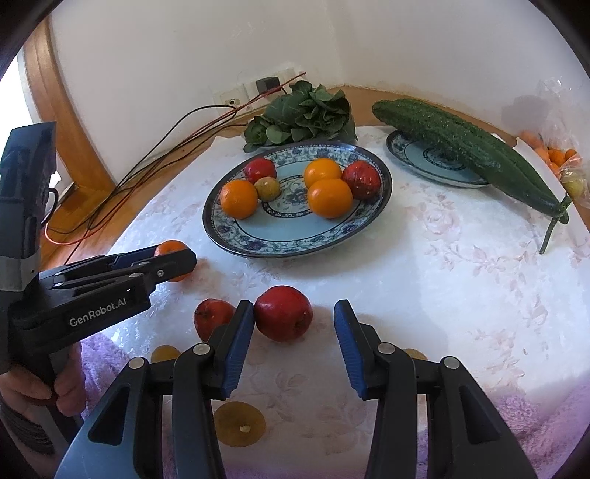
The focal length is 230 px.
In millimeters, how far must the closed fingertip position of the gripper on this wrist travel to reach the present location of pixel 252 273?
53

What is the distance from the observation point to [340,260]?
0.514 feet

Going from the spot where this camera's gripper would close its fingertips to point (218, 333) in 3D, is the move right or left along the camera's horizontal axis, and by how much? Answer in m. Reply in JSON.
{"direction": "left", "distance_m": 0.034}

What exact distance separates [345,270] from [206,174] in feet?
0.847

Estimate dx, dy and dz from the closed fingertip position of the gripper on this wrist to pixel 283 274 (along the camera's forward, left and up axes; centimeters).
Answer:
(3.0, 0.9, 1.7)

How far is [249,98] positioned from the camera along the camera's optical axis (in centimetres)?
50.8

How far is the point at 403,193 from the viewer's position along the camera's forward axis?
18.7 centimetres

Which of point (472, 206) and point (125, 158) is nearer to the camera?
point (472, 206)

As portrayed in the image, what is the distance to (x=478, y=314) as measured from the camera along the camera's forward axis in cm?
10.4

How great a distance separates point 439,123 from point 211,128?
525 mm

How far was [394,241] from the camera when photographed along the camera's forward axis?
156 millimetres

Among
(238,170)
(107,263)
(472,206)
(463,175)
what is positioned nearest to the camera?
(107,263)

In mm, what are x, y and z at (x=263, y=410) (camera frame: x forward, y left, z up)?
(101, 18, -90)

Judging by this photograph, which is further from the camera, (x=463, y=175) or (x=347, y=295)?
(x=463, y=175)

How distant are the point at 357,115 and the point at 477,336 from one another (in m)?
0.403

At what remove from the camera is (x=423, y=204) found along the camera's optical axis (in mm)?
174

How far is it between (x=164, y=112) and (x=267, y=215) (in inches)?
19.00

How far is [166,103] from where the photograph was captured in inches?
16.13

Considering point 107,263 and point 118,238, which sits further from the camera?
point 118,238

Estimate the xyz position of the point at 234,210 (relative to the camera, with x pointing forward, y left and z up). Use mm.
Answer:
(187, 52, 32)

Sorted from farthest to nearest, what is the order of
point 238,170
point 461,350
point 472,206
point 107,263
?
point 238,170 > point 472,206 > point 107,263 > point 461,350

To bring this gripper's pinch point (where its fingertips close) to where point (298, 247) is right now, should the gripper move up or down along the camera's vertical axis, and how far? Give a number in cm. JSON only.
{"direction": "up", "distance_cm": 3.7}

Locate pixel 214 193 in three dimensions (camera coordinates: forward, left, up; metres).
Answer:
(0.222, 0.084, 0.056)

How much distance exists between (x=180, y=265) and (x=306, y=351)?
10.5 cm

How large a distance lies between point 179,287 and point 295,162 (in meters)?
0.184

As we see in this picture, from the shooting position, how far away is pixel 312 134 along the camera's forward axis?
0.269m

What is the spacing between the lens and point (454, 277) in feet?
0.410
